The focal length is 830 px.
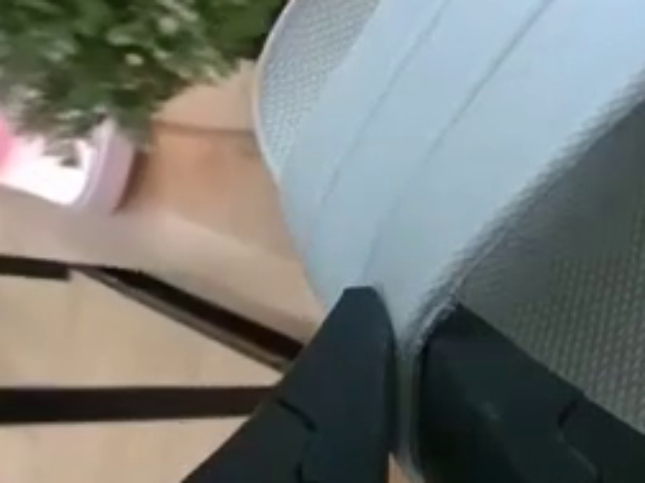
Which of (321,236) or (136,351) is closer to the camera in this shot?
(321,236)

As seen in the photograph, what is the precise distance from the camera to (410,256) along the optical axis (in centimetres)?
9.9

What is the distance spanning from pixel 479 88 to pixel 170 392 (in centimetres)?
19.0

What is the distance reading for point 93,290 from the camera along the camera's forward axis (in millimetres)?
448

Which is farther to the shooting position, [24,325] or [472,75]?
[24,325]

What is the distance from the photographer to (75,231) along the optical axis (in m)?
0.55

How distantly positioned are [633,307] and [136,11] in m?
0.18

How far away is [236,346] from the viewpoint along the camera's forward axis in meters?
0.37

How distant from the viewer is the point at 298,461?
6.3 centimetres

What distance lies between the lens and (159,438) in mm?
450

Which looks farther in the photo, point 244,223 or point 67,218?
point 67,218

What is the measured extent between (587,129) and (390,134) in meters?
0.03

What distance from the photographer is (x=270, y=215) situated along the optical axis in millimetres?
421

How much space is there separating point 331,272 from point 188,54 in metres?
0.17

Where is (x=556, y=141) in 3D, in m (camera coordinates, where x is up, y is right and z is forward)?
(0.011, 0.025, 0.088)

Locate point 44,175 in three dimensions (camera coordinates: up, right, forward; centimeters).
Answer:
(4.3, -17.8, 53.6)

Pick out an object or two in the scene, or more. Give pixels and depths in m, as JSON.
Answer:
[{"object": "wide strap", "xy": [408, 277], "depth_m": 0.099}]

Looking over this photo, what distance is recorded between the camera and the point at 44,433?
541 mm
